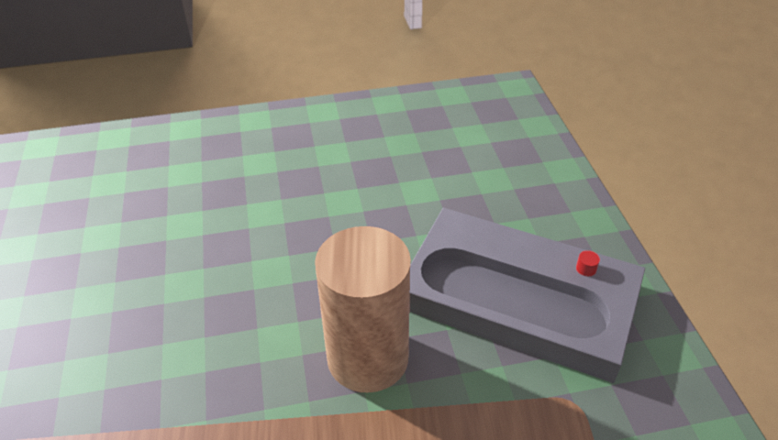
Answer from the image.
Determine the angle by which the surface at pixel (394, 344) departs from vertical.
0°
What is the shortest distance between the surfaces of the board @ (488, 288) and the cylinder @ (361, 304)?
16 mm
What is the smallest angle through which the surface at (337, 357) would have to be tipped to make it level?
90°
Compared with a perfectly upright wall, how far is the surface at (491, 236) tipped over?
90°
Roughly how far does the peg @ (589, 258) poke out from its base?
10 mm
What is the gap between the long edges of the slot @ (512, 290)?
37 mm
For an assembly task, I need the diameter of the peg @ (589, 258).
12 mm
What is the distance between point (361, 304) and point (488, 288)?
119 mm
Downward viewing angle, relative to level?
45°
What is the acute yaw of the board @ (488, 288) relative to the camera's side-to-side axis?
24°
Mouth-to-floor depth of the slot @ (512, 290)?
10 mm
